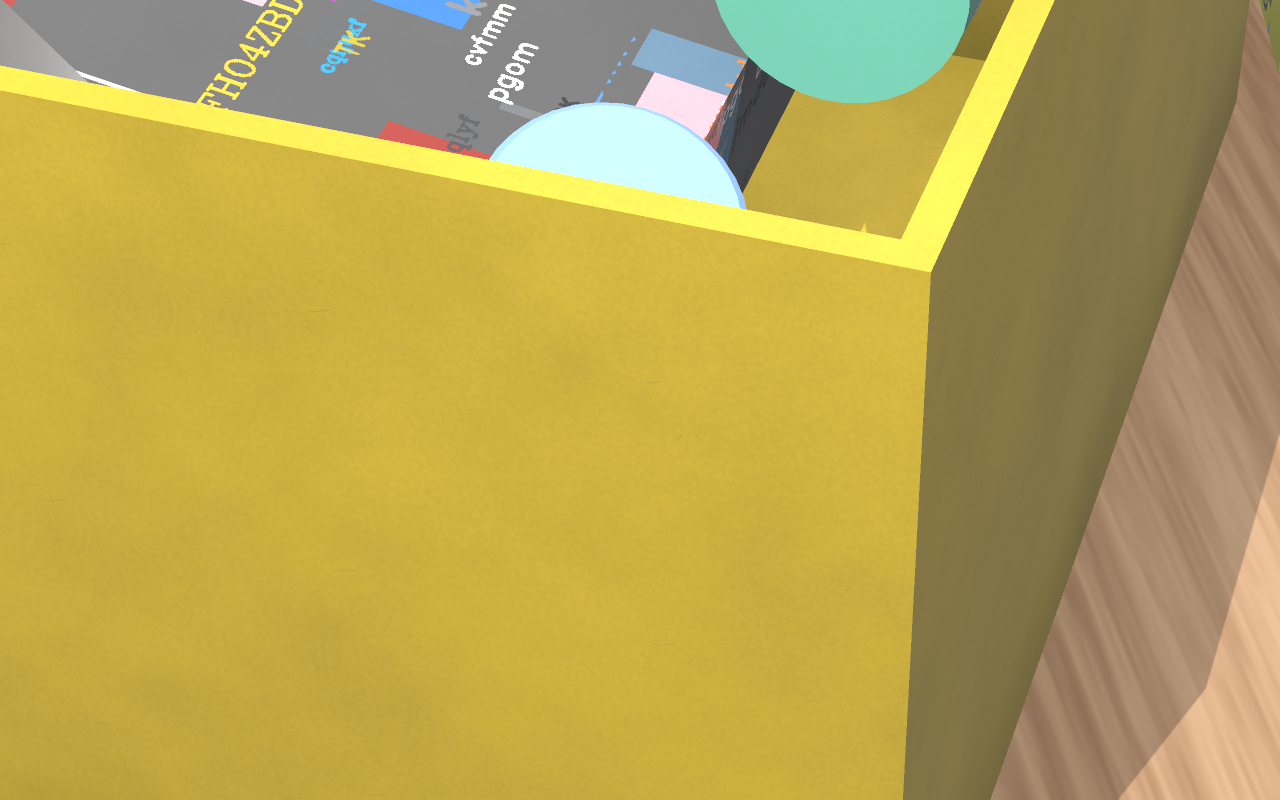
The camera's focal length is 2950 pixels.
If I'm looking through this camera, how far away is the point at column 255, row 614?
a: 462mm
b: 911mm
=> a: 462mm
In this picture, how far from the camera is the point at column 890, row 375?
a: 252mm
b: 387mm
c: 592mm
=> b: 387mm
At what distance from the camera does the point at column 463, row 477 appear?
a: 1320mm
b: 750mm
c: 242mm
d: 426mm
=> d: 426mm
